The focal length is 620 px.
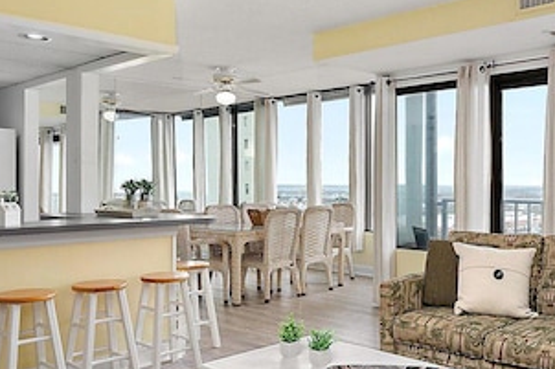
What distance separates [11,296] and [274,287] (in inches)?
166

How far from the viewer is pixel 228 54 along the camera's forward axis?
6.73 meters

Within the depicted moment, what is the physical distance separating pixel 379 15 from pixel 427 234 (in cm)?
260

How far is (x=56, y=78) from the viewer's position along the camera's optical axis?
6556mm

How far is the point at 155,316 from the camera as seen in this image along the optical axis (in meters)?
4.25

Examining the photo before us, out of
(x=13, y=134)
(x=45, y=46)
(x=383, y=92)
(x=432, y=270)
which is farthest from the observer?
(x=13, y=134)

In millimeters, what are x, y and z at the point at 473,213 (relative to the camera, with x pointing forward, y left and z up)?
(5778, -1858, -277)

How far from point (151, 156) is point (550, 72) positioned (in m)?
8.42

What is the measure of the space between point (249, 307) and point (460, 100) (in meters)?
2.93

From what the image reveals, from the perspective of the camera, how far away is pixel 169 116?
466 inches

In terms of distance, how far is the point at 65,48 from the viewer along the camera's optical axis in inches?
198

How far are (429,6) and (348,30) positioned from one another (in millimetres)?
930

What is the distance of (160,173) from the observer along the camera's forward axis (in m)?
11.8

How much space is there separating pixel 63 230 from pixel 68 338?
704mm

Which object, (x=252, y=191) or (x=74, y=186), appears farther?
(x=252, y=191)

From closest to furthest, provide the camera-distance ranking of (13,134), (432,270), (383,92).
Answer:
(432,270), (383,92), (13,134)

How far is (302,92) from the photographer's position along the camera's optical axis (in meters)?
9.11

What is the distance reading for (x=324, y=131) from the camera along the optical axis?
8.95m

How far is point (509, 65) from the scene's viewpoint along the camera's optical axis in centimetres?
549

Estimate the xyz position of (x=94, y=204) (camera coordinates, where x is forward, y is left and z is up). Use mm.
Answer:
(5473, 1507, -154)

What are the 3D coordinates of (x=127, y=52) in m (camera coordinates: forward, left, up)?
(4.84, 1.12, 1.01)

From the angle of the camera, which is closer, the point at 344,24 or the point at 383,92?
the point at 344,24

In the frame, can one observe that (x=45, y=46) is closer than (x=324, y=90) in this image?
Yes
